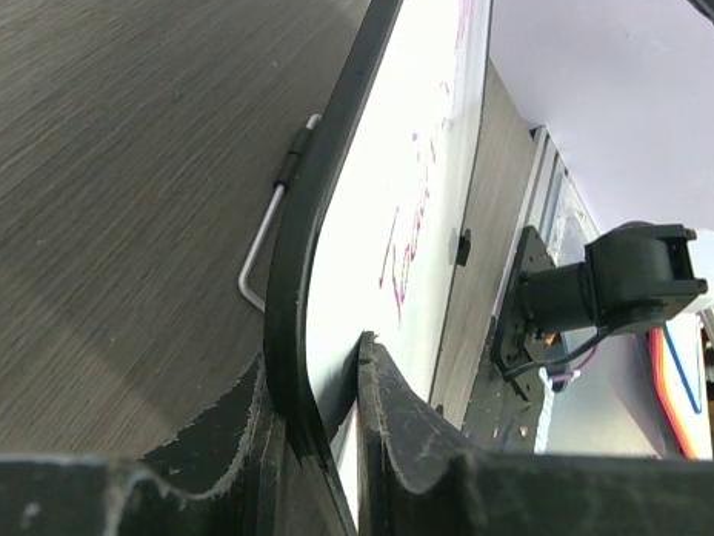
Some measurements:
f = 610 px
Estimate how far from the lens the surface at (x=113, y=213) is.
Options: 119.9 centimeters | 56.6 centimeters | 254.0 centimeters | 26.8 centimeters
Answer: 26.8 centimeters
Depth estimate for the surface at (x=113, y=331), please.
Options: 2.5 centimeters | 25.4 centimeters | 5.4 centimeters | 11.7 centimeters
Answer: 25.4 centimeters
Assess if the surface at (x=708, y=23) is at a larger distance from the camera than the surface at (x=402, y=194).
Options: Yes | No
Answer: Yes
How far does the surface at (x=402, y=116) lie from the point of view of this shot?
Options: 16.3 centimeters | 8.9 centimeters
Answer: 16.3 centimeters
